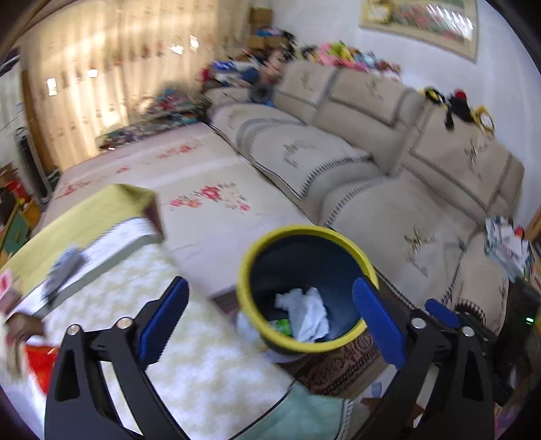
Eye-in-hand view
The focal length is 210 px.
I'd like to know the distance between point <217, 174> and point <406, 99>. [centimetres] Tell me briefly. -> The direct distance between point <217, 174> and point <406, 99> works out to 135.0 centimetres.
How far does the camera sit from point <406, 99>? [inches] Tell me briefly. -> The depth of point <406, 99> is 35.4 inches.
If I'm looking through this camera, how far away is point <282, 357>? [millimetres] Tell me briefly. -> Point <282, 357> has a depth from the camera of 432 millimetres.
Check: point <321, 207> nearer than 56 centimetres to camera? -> nope
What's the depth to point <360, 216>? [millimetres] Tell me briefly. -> Point <360, 216> lies at roughly 773 millimetres from the camera.
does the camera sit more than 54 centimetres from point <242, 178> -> yep
